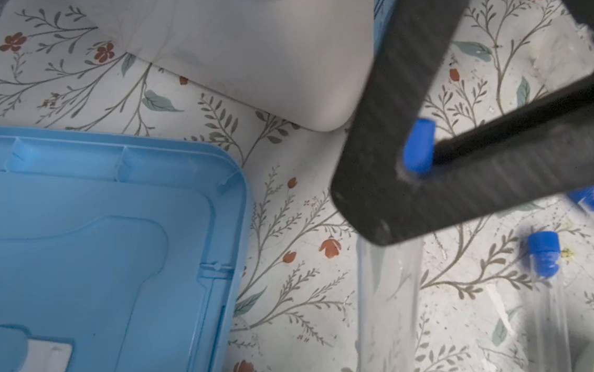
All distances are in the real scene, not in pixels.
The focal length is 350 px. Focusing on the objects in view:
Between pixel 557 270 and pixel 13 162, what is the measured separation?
33.6cm

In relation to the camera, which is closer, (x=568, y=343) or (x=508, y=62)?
(x=568, y=343)

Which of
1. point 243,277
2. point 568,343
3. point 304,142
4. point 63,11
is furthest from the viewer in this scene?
point 63,11

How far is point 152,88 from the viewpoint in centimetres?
28.6

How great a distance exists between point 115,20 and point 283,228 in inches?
5.92

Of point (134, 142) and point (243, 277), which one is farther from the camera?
point (134, 142)

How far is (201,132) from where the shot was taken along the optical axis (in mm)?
260

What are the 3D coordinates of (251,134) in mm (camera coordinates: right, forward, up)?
(-26, 250, 30)

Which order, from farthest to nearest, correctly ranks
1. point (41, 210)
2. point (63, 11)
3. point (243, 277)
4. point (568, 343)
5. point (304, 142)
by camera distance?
point (63, 11) > point (41, 210) > point (304, 142) > point (243, 277) > point (568, 343)

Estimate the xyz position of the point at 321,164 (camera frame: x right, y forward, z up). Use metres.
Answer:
(0.017, 0.228, 0.012)

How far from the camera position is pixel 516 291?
16.6cm

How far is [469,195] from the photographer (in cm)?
5.7

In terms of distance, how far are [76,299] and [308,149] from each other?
0.15m

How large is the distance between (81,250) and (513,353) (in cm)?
25.1

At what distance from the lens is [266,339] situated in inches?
7.62

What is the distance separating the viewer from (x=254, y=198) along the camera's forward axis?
0.23m

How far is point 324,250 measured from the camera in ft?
0.67

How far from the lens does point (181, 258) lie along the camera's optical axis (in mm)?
220

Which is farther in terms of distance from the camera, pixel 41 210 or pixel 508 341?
pixel 41 210

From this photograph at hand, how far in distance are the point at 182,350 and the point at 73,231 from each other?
0.10 m

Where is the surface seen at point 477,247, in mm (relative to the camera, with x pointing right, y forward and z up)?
(102, 181, -32)

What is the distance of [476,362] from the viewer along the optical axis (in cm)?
15.9
